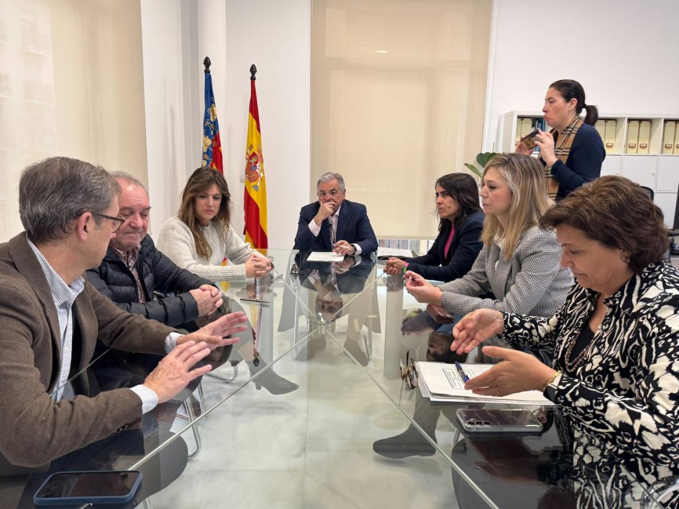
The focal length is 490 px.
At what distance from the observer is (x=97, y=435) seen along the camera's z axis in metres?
1.05

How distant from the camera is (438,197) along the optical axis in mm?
3088

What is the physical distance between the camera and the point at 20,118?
268cm

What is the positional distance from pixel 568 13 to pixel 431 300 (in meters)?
4.65

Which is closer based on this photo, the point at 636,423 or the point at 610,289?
the point at 636,423

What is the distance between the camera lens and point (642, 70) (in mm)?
5426

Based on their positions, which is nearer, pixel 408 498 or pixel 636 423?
pixel 636 423

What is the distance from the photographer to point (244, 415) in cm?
156

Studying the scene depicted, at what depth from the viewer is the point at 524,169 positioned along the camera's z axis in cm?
208

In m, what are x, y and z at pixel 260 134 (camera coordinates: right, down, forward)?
(-0.87, -1.31, 5.35)

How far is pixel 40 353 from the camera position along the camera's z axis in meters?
1.11

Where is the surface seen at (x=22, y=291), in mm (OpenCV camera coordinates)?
(-668, 78, 1026)

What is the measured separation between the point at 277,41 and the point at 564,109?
3455 mm

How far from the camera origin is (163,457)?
3.61 ft

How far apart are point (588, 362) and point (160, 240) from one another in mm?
2356

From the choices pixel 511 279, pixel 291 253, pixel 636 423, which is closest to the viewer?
pixel 636 423

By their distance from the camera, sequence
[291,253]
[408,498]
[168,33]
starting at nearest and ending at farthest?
1. [408,498]
2. [291,253]
3. [168,33]

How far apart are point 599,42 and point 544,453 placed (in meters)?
5.65

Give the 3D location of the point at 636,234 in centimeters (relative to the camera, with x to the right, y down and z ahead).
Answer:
(70, -5, 115)

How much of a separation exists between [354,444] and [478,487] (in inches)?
28.5

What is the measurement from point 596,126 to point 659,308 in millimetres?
4910

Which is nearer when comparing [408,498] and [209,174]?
[408,498]

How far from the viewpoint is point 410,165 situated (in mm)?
5698
